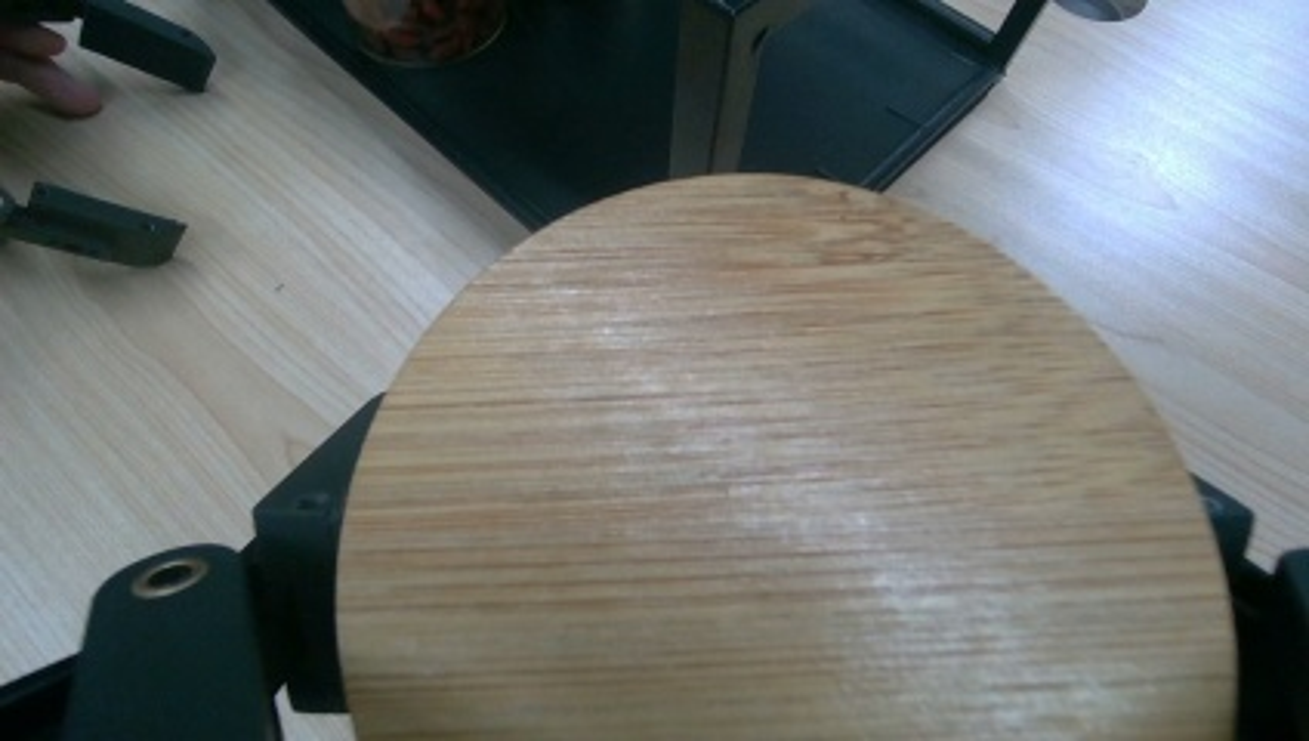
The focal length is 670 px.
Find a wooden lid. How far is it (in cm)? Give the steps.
Pixel: (776, 498)
Endpoints: (362, 456), (1177, 456)
Size in the image = 1177 − 362 = 815 px
True size ≈ 6.5 cm
Depth = focal length × true size ÷ size in the image = 670 × 6.5 ÷ 815 = 5.3 cm
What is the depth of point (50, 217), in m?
0.203
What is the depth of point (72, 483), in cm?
20.8
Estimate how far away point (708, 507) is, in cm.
5.1
